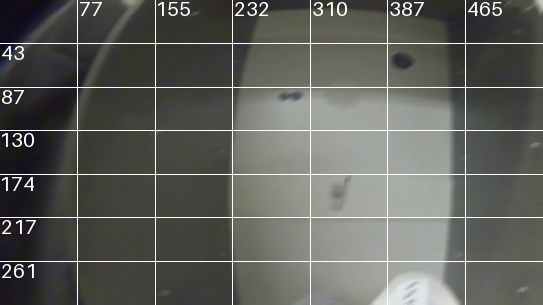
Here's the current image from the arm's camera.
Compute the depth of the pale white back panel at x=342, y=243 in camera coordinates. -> 38.9 cm.
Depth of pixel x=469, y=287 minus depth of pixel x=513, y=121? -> 3.9 cm.
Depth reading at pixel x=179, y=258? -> 27.3 cm.
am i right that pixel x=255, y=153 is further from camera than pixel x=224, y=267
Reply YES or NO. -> YES.
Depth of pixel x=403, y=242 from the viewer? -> 36.8 cm.
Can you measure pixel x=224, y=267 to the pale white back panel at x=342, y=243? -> 18.1 cm.
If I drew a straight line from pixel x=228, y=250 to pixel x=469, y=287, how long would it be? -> 35.0 cm.
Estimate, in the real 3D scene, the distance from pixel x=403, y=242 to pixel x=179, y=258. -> 31.3 cm.
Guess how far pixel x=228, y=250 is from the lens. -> 40.6 cm.
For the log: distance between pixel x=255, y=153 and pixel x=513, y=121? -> 35.0 cm.
